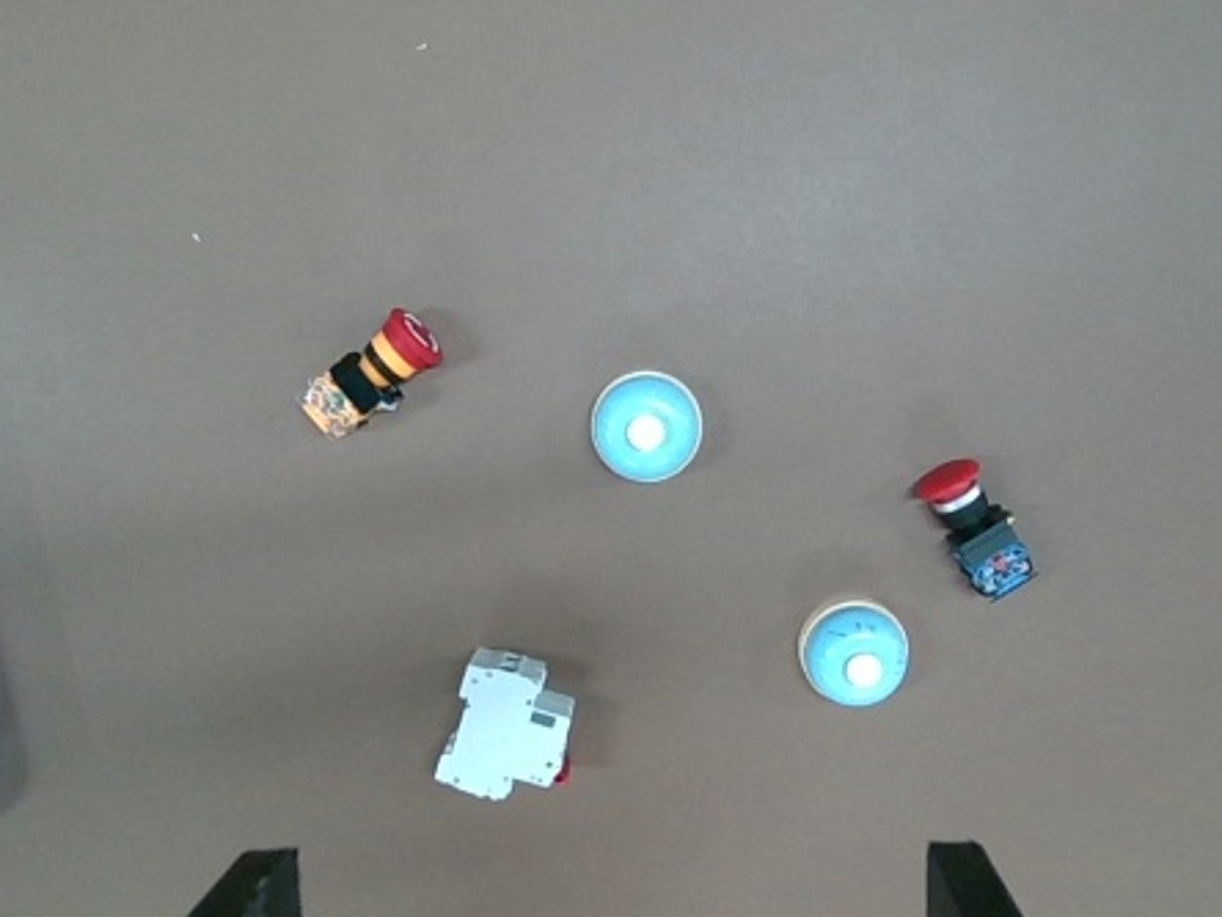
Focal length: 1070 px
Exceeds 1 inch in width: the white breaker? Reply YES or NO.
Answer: YES.
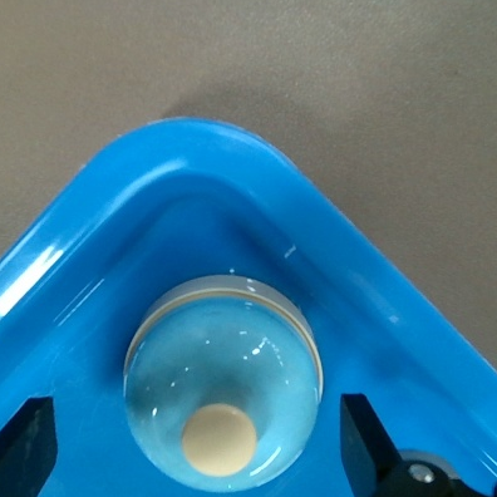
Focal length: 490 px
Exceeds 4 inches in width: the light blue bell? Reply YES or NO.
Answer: NO.
